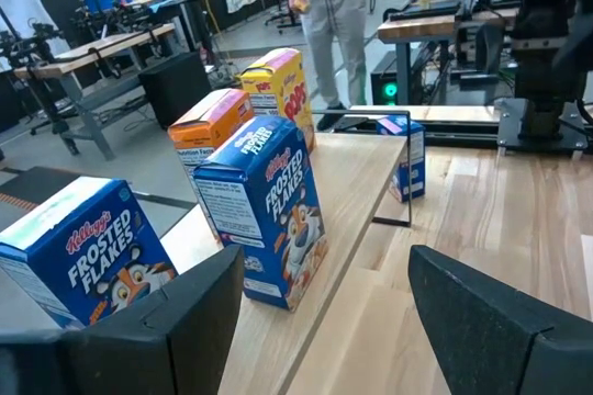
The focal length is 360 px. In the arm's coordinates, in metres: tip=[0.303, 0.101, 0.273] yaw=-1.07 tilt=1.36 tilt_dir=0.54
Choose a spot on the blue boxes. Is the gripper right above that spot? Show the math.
Blue boxes: pixel (264, 209)
Going straight down, the gripper lands: below the picture
Offset right in the picture ≈ -0.040 m
Offset up in the picture ≈ 0.097 m
Picture right, in the arm's axes = (cos(yaw), sin(yaw)) = (cos(-1.07), sin(-1.07)) = (0.480, -0.877)
Picture up, in the arm's axes = (-sin(yaw), cos(yaw)) = (0.877, 0.480)
Move = offset right × picture right + offset up × picture up = -0.040 × (0.480, -0.877) + 0.097 × (0.877, 0.480) = (0.066, 0.082) m
Target = tip + move = (0.303, 0.101) + (0.066, 0.082) = (0.369, 0.183) m
Distance to move = √(0.066² + 0.082²) = 0.105 m
Lined up (within 0.02 m)? 0.105 ≥ 0.02, so no
